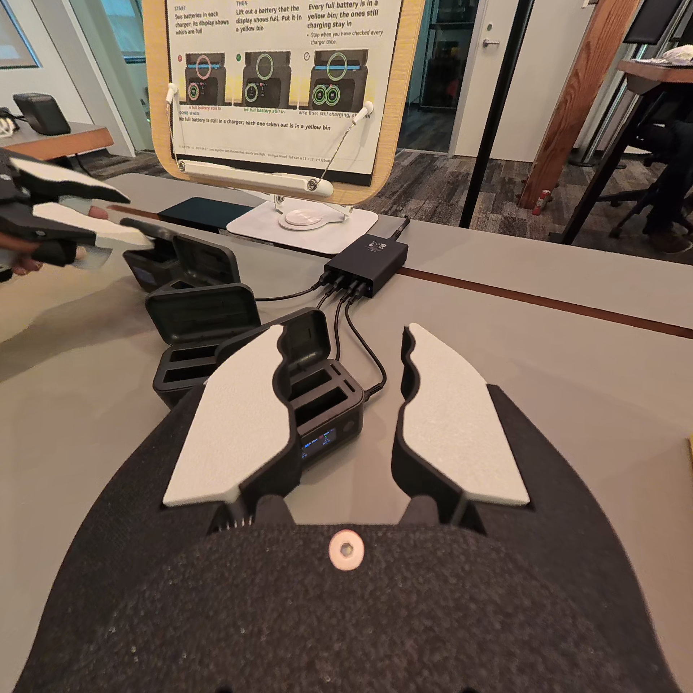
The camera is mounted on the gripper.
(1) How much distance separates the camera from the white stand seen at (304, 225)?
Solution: The white stand seen at (304, 225) has a depth from the camera of 47.6 cm.
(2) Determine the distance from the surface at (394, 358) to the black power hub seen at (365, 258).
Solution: The distance from the surface at (394, 358) to the black power hub seen at (365, 258) is 14.7 cm.
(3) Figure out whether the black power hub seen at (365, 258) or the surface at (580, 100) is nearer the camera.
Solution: Of the surface at (580, 100) and the black power hub seen at (365, 258), the camera is closer to the black power hub seen at (365, 258).
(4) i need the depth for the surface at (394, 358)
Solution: Looking through the camera, the surface at (394, 358) is about 28.4 cm away.
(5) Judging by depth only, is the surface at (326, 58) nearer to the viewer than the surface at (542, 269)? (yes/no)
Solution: Yes.
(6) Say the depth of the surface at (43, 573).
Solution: From the lens, the surface at (43, 573) is about 16.9 cm away.
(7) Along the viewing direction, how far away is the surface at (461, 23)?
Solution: The camera sees the surface at (461, 23) at a depth of 270.4 cm.
